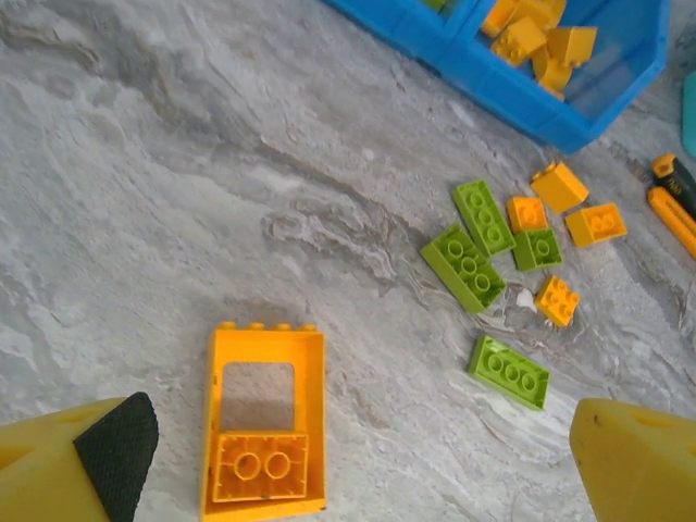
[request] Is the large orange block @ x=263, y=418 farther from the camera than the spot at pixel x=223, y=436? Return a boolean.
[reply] True
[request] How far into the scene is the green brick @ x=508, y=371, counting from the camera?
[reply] Approximately 32.3cm.
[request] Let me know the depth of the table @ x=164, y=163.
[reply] Approximately 28.2cm.
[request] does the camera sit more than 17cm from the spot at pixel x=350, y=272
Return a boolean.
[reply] True
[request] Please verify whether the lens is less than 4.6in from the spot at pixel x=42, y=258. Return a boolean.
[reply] False
